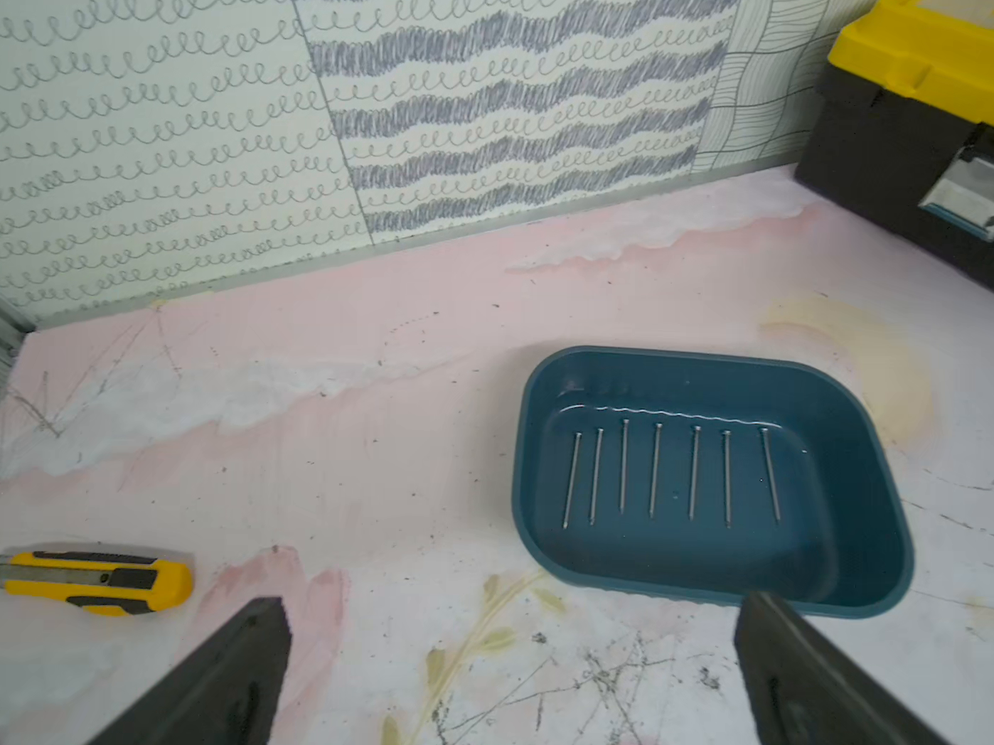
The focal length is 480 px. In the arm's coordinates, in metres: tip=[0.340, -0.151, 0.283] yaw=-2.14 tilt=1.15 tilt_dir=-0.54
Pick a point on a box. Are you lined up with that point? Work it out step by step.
Box: pixel (864, 514)
Where the gripper would land, going straight down: (540, 723)
Offset right in the picture ~ 0.238 m
Offset up in the picture ~ 0.112 m
Picture right, in the arm's axes = (cos(yaw), sin(yaw)) = (cos(-2.14), sin(-2.14)) = (-0.539, -0.842)
Picture up, in the arm's axes = (-sin(yaw), cos(yaw)) = (0.842, -0.539)
Move = offset right * picture right + offset up * picture up = 0.238 * (-0.539, -0.842) + 0.112 * (0.842, -0.539) = (-0.034, -0.261) m
New position = tip + move = (0.340, -0.151) + (-0.034, -0.261) = (0.306, -0.412) m
Distance to move = sqrt((-0.034)**2 + (-0.261)**2) = 0.263 m
Lined up (within 0.02 m)? 0.263 >= 0.02, so no
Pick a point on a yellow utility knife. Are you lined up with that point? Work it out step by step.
Yellow utility knife: pixel (89, 578)
Where the gripper would land, going straight down: (540, 723)
Offset right in the picture ~ -0.319 m
Offset up in the picture ~ 0.079 m
Picture right, in the arm's axes = (cos(yaw), sin(yaw)) = (cos(-2.14), sin(-2.14)) = (-0.539, -0.842)
Picture up, in the arm's axes = (-sin(yaw), cos(yaw)) = (0.842, -0.539)
Move = offset right * picture right + offset up * picture up = -0.319 * (-0.539, -0.842) + 0.079 * (0.842, -0.539) = (0.238, 0.226) m
New position = tip + move = (0.340, -0.151) + (0.238, 0.226) = (0.578, 0.075) m
Distance to move = sqrt(0.238**2 + 0.226**2) = 0.328 m
Lined up (within 0.02 m)? 0.328 >= 0.02, so no
